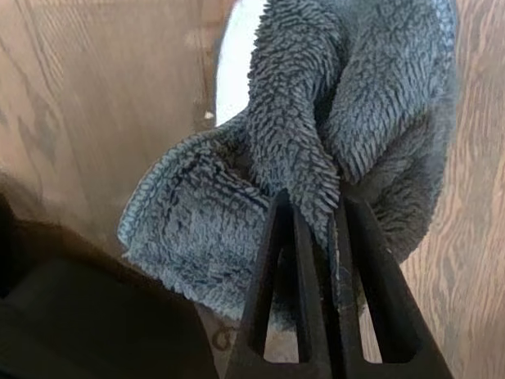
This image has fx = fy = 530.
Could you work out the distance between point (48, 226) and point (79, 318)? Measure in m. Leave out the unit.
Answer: 0.139
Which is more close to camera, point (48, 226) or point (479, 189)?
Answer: point (479, 189)
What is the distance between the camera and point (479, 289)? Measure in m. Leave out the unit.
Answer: 0.515
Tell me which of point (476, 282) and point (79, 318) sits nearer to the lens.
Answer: point (79, 318)
